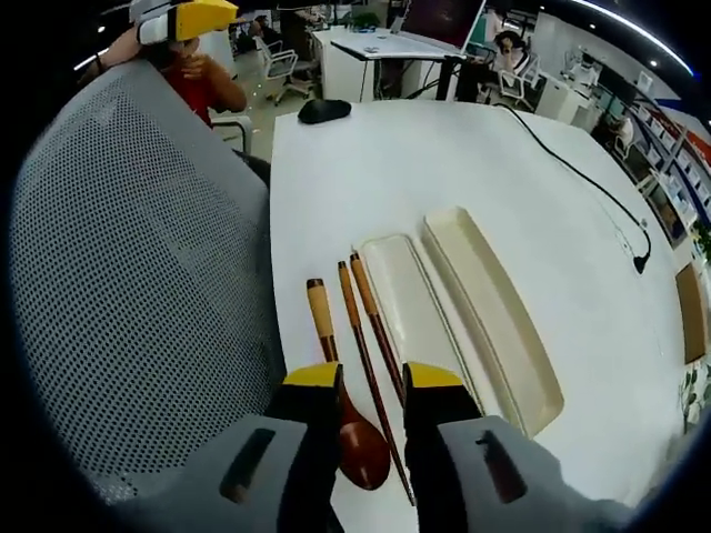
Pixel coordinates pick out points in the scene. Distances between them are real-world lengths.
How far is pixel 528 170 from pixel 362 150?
29.2 cm

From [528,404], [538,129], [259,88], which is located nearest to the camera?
[528,404]

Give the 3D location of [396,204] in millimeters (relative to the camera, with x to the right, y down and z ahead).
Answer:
(33, -64, 265)

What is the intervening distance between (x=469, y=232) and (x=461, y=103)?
45.1cm

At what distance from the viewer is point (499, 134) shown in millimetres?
383

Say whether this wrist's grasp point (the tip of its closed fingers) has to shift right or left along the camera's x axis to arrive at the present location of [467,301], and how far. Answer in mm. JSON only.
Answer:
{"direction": "right", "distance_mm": 79}

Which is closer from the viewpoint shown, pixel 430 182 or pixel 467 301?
pixel 467 301

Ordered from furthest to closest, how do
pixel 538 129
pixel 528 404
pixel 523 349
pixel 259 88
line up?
pixel 259 88 > pixel 538 129 > pixel 523 349 > pixel 528 404

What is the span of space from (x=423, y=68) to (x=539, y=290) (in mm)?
2127

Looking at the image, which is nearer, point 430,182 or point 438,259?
point 438,259

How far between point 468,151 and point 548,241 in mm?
194

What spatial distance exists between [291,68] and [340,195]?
112.45 inches

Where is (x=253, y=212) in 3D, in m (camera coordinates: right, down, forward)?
(-0.135, -0.057, 0.255)

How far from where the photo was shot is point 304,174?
0.295 meters

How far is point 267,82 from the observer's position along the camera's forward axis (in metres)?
2.732

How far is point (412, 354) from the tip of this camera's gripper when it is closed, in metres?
0.064

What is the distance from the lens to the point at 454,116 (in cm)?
41.1

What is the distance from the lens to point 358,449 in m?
0.126

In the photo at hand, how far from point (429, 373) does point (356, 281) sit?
0.132 metres

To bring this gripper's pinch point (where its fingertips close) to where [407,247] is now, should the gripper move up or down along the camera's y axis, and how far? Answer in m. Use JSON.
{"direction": "up", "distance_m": 0.069}

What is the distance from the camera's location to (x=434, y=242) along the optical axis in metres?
0.223

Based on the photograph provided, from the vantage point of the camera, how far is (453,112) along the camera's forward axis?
421mm

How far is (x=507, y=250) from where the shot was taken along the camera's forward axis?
0.235m

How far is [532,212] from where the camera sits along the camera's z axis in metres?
0.269

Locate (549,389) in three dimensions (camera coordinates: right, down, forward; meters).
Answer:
(0.163, 0.115, 0.139)

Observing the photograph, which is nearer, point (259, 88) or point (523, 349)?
point (523, 349)

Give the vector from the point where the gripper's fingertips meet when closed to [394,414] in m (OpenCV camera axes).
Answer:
(0.011, 0.066, 0.028)
